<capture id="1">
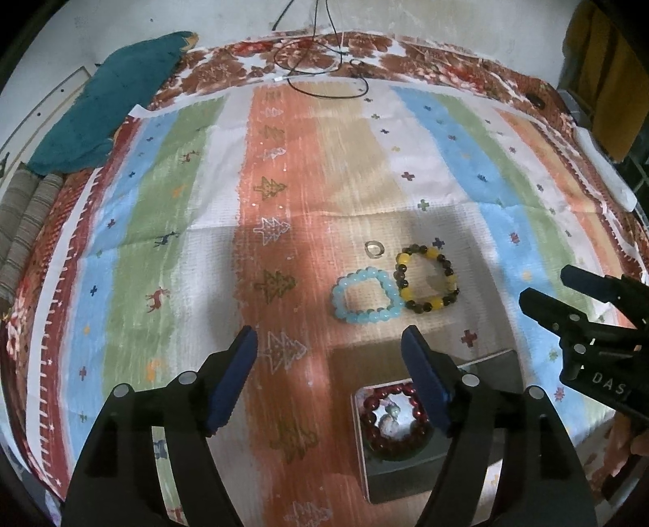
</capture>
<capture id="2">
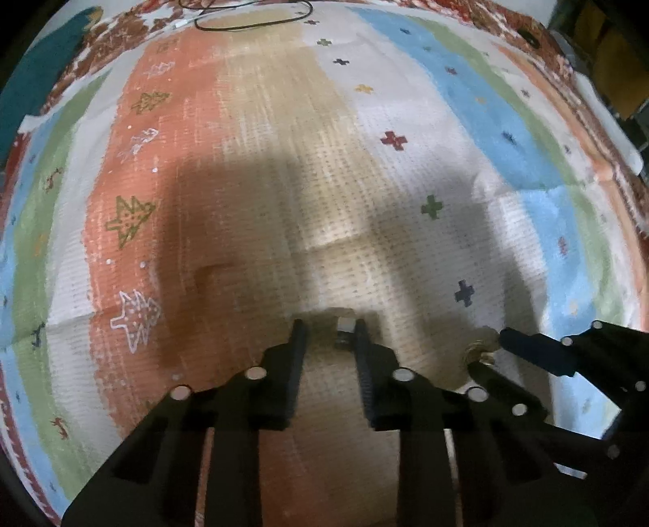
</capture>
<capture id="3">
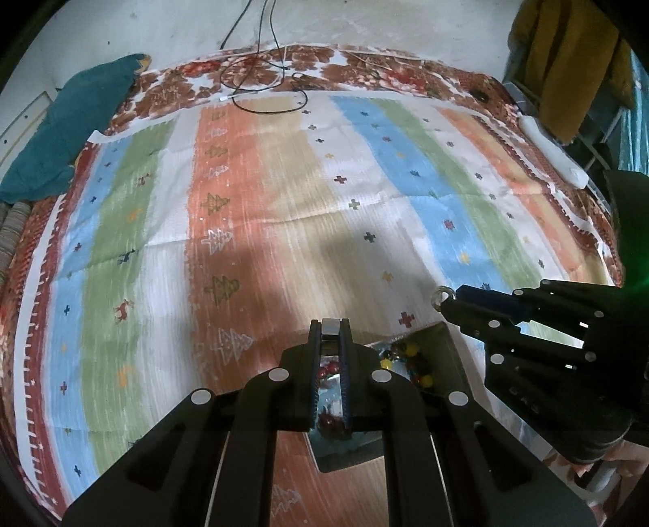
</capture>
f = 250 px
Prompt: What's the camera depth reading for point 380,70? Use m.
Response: Roughly 0.652 m from the viewpoint.

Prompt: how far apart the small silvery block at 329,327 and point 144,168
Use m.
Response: I'd say 0.461 m.

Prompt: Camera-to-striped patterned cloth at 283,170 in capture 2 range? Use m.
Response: Depth: 0.143 m.

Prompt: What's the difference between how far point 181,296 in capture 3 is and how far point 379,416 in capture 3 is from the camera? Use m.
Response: Close to 0.179 m.

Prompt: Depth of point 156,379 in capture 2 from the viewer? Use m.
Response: 0.103 m from the camera.

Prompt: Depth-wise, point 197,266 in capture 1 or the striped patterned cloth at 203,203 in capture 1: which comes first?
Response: Point 197,266 in capture 1, by the look of it.

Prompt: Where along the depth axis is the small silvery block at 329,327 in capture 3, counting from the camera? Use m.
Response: About 0.120 m.

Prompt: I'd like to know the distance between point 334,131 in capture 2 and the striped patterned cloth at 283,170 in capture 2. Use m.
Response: Roughly 0.047 m.

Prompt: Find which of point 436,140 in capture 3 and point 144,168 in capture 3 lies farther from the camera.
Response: Looks like point 436,140 in capture 3.

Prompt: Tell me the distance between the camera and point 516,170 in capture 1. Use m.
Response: Maybe 0.370 m.

